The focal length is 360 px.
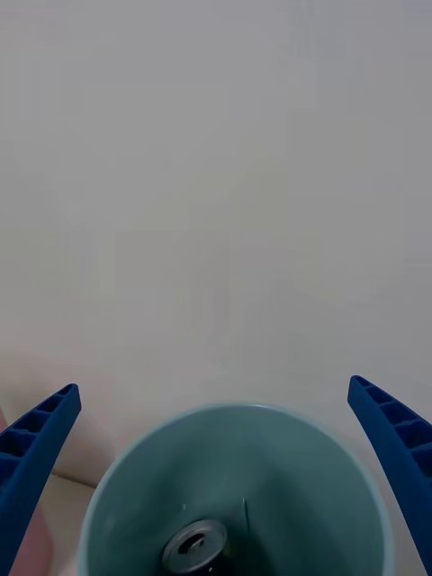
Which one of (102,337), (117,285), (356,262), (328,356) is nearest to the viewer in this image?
(356,262)

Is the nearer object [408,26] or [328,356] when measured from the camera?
[408,26]

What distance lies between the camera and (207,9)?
0.23 meters

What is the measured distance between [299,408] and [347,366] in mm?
62

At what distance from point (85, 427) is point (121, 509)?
0.742 feet

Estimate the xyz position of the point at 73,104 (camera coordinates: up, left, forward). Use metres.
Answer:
(0.144, 0.108, 0.271)

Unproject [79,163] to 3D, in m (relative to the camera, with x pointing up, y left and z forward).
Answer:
(0.105, 0.109, 0.288)

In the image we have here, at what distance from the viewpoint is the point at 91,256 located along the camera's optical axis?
1.056 ft

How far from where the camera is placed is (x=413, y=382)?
0.904 feet

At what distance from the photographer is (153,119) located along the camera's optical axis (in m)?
0.26

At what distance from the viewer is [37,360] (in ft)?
1.34

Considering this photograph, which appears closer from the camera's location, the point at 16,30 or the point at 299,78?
the point at 299,78

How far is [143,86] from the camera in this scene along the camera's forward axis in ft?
0.82

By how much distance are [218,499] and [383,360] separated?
0.18 m

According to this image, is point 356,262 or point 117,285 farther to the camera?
point 117,285

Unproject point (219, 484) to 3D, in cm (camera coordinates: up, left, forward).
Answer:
(-16.1, -0.6, 29.2)

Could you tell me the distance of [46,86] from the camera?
273mm

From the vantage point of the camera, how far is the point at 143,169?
27.3 cm

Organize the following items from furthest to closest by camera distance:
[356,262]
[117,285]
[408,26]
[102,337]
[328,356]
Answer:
[102,337] → [117,285] → [328,356] → [356,262] → [408,26]

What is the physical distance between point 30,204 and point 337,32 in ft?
0.91

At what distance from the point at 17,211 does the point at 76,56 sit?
147 mm

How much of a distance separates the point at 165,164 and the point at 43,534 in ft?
1.35

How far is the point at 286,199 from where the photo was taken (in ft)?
0.82
